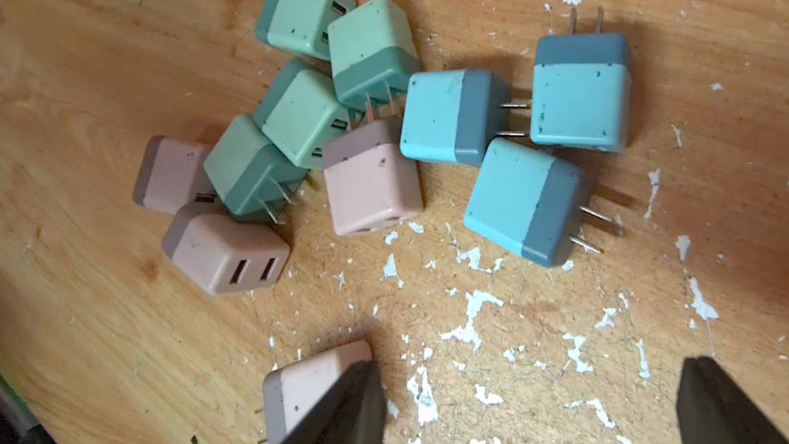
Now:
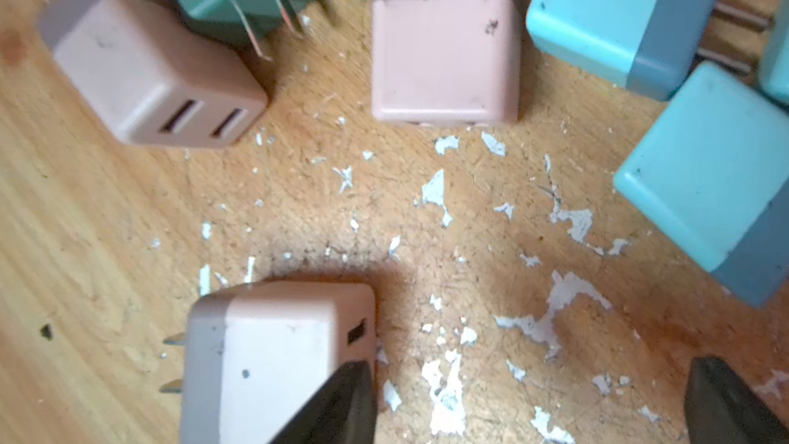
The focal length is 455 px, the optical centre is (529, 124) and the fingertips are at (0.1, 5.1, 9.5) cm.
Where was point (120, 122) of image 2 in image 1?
[208, 285]
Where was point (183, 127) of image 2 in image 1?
[243, 278]
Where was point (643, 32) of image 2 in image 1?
[455, 135]
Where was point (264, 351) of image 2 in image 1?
[303, 391]
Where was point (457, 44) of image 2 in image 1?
[368, 178]
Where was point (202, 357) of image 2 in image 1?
[273, 408]
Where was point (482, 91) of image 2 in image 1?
[386, 198]
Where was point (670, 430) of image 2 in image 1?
[555, 371]
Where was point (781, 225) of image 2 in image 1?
[547, 215]
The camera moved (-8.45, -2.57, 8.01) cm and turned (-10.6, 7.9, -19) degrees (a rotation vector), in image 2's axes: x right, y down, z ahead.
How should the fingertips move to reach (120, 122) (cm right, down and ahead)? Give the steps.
Same point in image 1: (208, 285)
Lens distortion: small, but non-square pixels can throw off triangulation
Estimated depth ≈ 12.2 cm
Right of the camera = (x - centre x) * depth / focal length = (120 - 529) * 12.2 / 455 = -11.0 cm
Down from the camera = (y - centre y) * depth / focal length = (122 - 124) * 12.2 / 455 = -0.1 cm
From the fingertips = (right, down, depth) - fingertips = (-11.0, -0.1, 12.2) - (0.1, 5.1, 9.5) = (-11.1, -5.2, 2.7) cm
Between the fingers? no
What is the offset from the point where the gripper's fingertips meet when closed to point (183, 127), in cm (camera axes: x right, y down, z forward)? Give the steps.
Same point in image 1: (243, 278)
Lens distortion: small
Without the rotation = (243, 278) rotated by (10.6, -7.9, 19) degrees = (132, 83)
Shift in x = 132 - 183 = -51 px
Pixels from centre = 132 - 529 = -397 px
Depth = (focal length * move right - pixels from centre * move ahead) / shift = (455 * (-8.45) - (-397) * 8.01) / (-51) = (-3844.75 - (-3179.97)) / (-51) = -664.78 / (-51) = 13.0 cm
Right of the camera = (x - centre x) * depth / focal length = (183 - 529) * 13.0 / 455 = -9.9 cm
Down from the camera = (y - centre y) * depth / focal length = (127 - 124) * 13.0 / 455 = 0.1 cm
From the fingertips = (right, down, depth) - fingertips = (-9.9, 0.1, 13.0) - (0.1, 5.1, 9.5) = (-10.0, -5.0, 3.5) cm
Between the fingers? no
